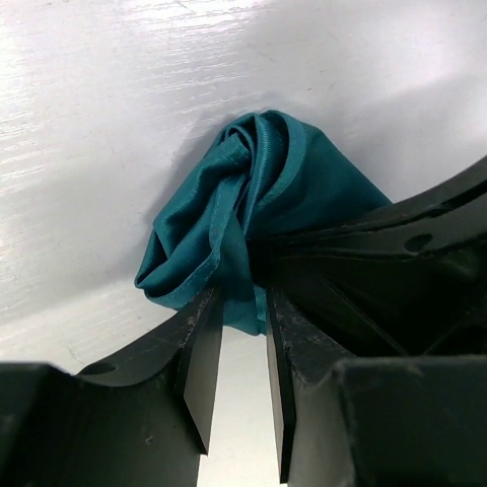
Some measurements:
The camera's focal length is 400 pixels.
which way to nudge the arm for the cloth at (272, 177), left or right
right

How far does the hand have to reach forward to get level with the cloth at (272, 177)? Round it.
0.03 m

